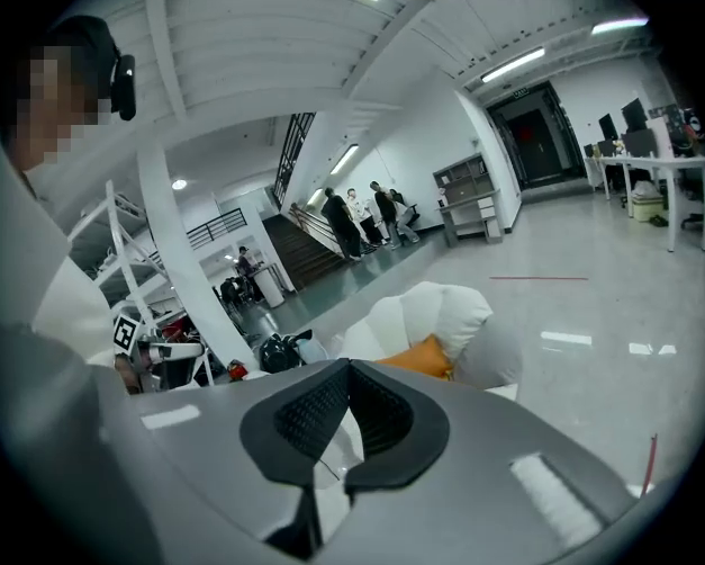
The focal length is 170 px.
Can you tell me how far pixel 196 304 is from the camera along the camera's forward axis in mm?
1060

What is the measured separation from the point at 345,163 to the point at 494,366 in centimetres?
496.2

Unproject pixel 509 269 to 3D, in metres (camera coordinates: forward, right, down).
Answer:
(1.357, 1.594, -0.115)

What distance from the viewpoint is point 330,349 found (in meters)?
1.587

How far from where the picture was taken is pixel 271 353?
1.295m

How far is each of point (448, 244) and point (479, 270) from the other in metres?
1.236

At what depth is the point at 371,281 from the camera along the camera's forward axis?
2019mm

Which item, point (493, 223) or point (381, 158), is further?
point (381, 158)

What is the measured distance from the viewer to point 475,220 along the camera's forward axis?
7.557 ft

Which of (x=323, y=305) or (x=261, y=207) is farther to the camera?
(x=261, y=207)

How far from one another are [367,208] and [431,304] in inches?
152.51

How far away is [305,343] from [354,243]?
2.781m

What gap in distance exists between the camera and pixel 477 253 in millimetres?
2010

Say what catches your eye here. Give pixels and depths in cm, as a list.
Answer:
- pillow (418,358): 66.9 cm

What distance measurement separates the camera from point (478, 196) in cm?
196.5

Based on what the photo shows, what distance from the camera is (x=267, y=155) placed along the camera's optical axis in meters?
5.509

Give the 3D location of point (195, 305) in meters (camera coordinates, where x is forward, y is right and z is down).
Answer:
(1.054, -1.237, 0.194)

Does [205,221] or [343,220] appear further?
[205,221]
